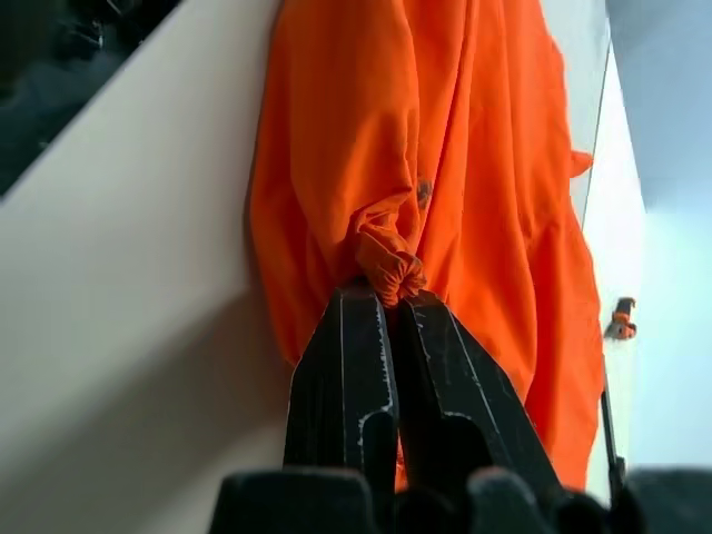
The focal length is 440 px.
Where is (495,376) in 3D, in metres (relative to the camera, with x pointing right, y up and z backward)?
(0.021, -0.016, -0.065)

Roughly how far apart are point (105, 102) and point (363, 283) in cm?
7.2

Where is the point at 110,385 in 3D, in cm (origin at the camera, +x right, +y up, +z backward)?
(-5.1, -2.6, -9.3)

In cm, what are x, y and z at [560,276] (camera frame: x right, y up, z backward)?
(11.2, -0.6, -23.5)

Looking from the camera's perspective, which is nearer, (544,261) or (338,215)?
(338,215)

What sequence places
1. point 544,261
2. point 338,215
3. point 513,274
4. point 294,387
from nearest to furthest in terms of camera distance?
point 294,387 < point 338,215 < point 513,274 < point 544,261

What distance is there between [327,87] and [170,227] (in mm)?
49

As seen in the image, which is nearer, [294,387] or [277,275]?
[294,387]

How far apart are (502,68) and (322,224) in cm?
12.9

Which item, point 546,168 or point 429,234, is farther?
point 546,168

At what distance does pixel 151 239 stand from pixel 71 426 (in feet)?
0.14

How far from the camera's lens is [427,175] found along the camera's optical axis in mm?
119

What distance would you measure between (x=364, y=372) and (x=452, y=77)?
10.0cm

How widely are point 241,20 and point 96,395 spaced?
102mm

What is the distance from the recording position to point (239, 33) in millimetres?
120

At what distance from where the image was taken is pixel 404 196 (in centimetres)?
9.7

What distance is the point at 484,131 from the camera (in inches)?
6.69

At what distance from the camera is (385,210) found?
94mm

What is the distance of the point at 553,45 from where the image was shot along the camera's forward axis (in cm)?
27.7

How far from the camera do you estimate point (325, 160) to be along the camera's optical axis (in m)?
0.10

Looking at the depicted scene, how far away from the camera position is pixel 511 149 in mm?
181

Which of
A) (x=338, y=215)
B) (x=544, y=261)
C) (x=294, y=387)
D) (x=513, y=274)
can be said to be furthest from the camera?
(x=544, y=261)

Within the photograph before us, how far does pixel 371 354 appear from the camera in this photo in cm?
6.6
